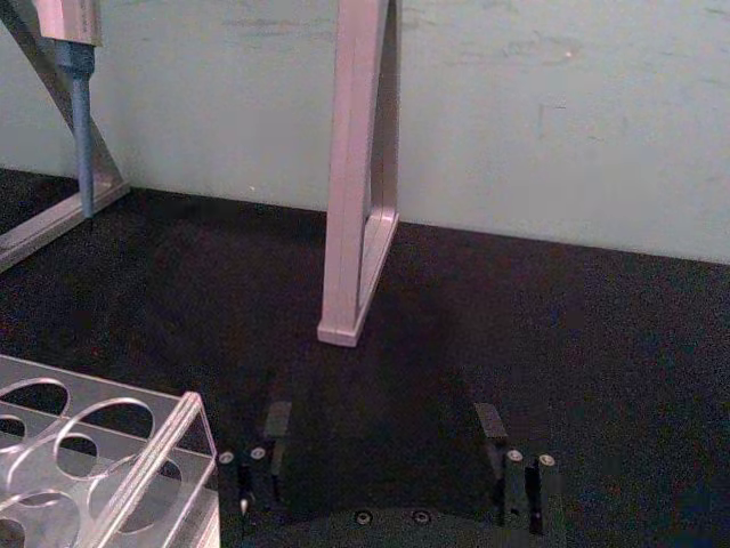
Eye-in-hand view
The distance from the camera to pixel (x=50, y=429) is 0.155 m.
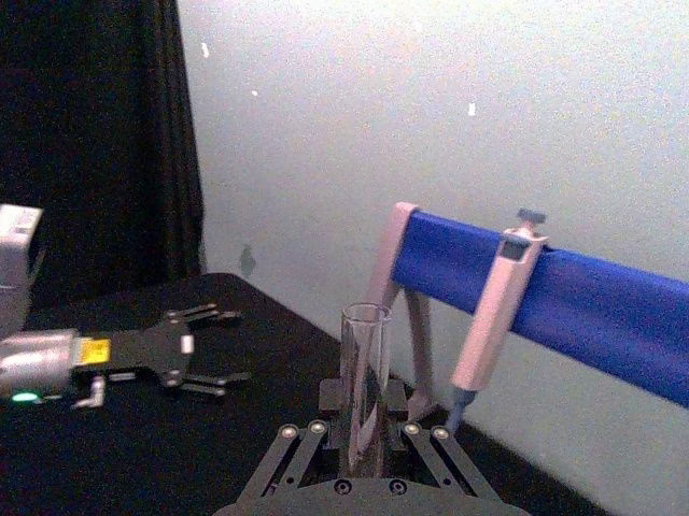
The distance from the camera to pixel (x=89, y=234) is 0.880 m.
